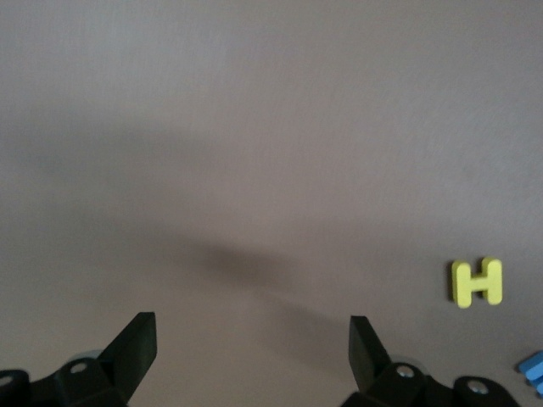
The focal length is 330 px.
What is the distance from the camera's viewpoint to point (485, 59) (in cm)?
20.2

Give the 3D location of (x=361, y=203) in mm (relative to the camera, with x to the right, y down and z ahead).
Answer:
(59, -3, 224)

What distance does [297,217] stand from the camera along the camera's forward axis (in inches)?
8.99

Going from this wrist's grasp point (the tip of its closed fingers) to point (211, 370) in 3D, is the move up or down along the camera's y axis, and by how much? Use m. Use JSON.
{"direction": "down", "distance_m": 0.066}

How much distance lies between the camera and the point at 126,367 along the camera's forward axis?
0.396ft

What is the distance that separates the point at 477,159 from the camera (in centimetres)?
21.4

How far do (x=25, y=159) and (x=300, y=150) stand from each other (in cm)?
19.5

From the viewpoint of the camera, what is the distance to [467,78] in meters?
0.205

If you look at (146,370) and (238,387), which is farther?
(238,387)

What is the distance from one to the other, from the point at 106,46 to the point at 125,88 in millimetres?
29

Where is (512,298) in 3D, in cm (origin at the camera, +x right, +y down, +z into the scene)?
(16.8, 6.4, 23.1)

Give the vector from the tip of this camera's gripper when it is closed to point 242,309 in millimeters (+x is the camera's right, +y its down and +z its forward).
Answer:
(-13, 14, 80)

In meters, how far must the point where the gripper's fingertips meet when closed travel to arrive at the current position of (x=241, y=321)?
0.086

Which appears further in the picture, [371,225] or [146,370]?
[371,225]

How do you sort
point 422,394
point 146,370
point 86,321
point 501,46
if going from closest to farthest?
point 422,394, point 146,370, point 501,46, point 86,321

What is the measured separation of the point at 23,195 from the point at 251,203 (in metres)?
0.167

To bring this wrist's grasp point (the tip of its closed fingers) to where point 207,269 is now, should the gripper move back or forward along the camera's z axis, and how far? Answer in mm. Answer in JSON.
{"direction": "forward", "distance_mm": 75}

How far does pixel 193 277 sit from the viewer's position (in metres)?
0.241

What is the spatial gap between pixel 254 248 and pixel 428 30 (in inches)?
7.06

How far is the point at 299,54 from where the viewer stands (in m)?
0.208

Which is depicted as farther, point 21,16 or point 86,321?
point 86,321

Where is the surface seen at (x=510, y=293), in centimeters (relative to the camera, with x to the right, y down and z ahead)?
(16.7, 6.1, 23.0)

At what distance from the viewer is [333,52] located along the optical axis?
207 mm

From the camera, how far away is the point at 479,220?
22.1cm

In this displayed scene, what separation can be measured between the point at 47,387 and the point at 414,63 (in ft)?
0.786

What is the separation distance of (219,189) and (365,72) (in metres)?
0.122

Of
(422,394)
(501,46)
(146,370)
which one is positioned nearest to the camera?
(422,394)
